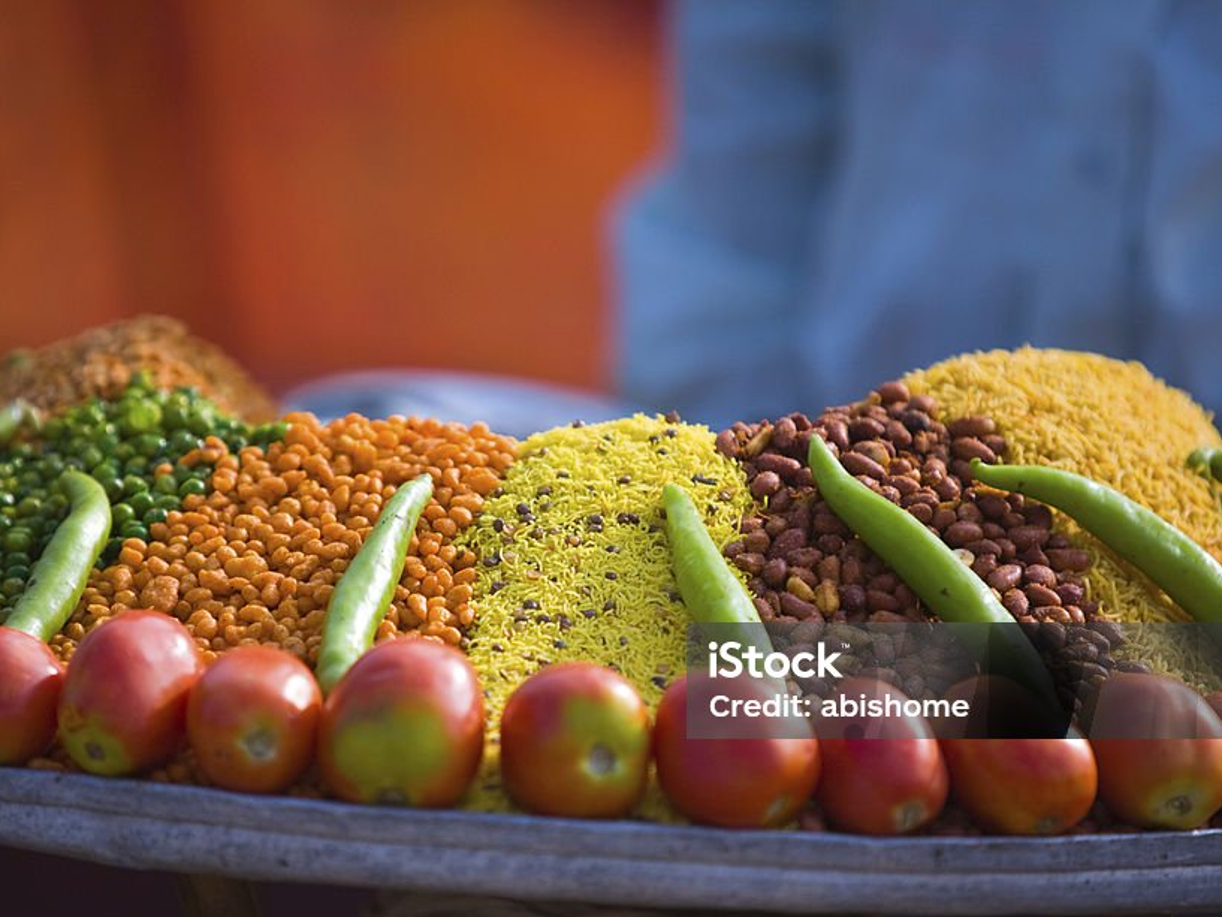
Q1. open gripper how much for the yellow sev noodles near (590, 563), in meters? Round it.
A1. 0.08 m

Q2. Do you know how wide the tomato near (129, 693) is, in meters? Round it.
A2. 0.05 m

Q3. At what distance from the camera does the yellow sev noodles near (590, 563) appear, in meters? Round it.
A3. 0.59 m

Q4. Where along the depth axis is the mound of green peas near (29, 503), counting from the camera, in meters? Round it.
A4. 0.64 m

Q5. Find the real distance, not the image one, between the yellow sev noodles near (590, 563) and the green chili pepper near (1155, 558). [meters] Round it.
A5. 0.19 m

